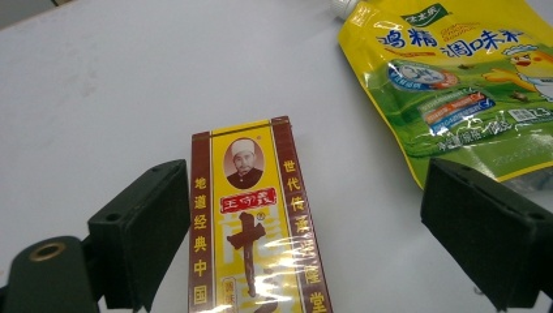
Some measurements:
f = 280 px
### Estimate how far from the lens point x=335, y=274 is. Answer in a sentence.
It's 138 mm away.

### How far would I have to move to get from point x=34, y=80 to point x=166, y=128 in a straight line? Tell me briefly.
Around 161 mm, point to point.

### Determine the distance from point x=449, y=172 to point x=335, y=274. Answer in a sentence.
That's roughly 81 mm.

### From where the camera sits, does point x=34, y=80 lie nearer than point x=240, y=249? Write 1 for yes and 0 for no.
0

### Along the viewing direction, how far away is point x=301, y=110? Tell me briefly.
Roughly 199 mm.

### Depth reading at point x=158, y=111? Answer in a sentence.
That's 217 mm.

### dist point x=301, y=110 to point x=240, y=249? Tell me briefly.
Close to 109 mm.

